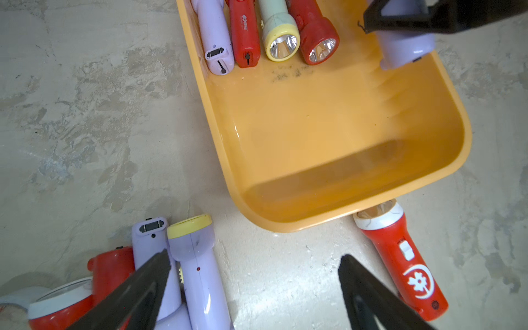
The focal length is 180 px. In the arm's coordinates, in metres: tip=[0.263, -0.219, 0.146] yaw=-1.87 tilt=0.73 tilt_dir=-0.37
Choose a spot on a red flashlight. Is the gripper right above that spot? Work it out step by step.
Red flashlight: pixel (244, 39)
Going straight down, the gripper lands at: (251, 235)
Gap right in the image ≈ -0.009 m
Gap up in the image ≈ 0.218 m
Image right, in the arm's axes = (cos(yaw), sin(yaw)) = (cos(-1.87), sin(-1.87)) = (-0.295, -0.956)
Image up, in the arm's axes = (-sin(yaw), cos(yaw)) = (0.956, -0.295)
Move = gap right × image right + gap up × image up = -0.009 × (-0.295, -0.956) + 0.218 × (0.956, -0.295) = (0.211, -0.056) m
Target = tip + move = (0.263, -0.219) + (0.211, -0.056) = (0.474, -0.275) m
Distance to move = √(0.211² + (-0.056)²) = 0.218 m
Lined up (within 0.02 m)? 0.218 ≥ 0.02, so no
